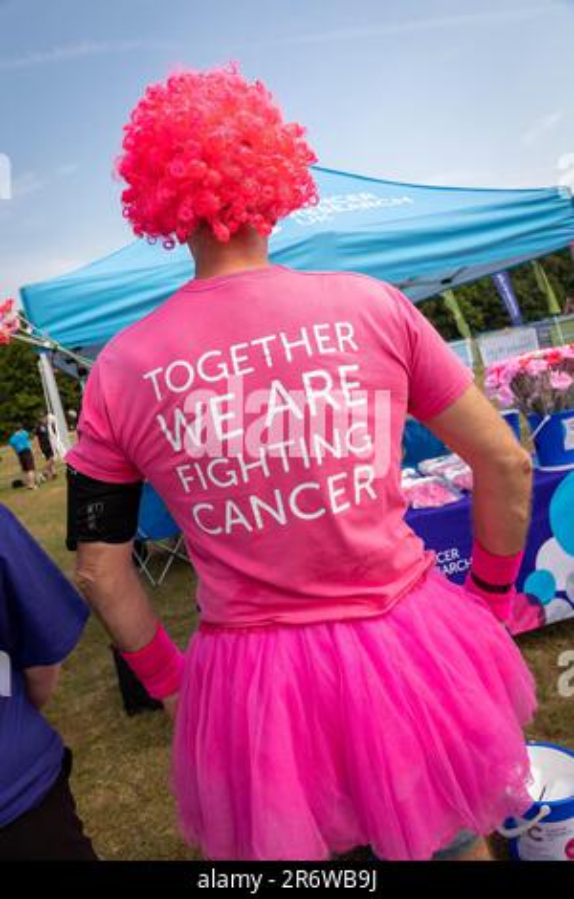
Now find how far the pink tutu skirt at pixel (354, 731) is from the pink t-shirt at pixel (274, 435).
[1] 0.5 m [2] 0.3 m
1
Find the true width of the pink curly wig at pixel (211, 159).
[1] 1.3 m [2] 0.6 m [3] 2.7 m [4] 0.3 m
4
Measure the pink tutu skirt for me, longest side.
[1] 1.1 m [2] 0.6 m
2
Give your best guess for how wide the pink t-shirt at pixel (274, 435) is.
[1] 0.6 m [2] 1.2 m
1
